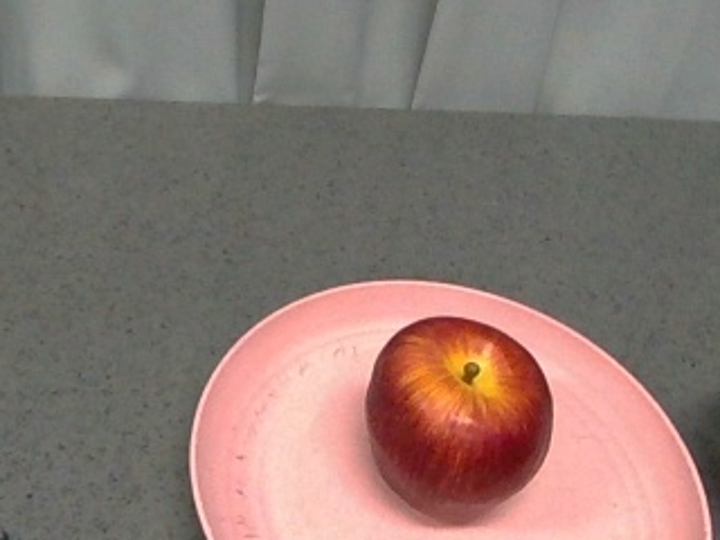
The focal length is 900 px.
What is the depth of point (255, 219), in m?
0.579
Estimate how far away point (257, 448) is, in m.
0.417
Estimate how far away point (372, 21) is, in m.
0.679
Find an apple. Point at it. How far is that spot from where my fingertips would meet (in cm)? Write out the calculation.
Where the fingertips would meet: pixel (355, 334), depth: about 10.2 cm
Apple: pixel (457, 394), depth: about 36.3 cm
Ahead = object depth - fingertip depth = 36.3 - 10.2 = 26.1 cm
Right of the fingertips: about 6.8 cm
Down from the fingertips: about 7.2 cm
Distance = sqrt(ahead^2 + right^2 + down^2) = sqrt(26.1^2 + 6.8^2 + 7.2^2) = 27.9 cm
